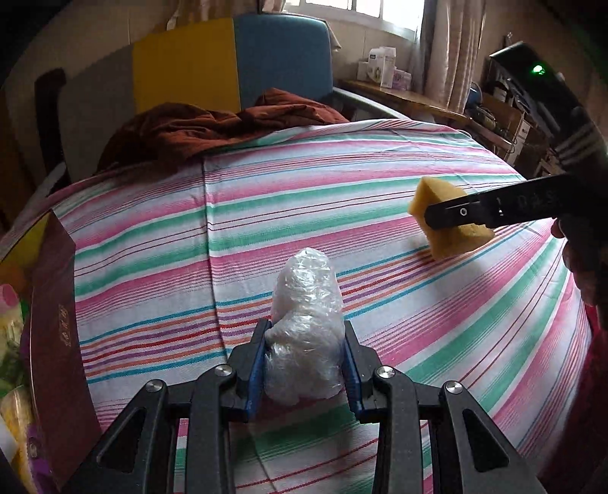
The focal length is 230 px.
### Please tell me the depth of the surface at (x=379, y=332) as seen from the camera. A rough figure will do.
Estimated at 5 in.

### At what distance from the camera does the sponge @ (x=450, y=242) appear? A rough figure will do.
Somewhere near 6 in.

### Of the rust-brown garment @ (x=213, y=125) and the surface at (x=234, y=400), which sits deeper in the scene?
The rust-brown garment @ (x=213, y=125) is deeper.

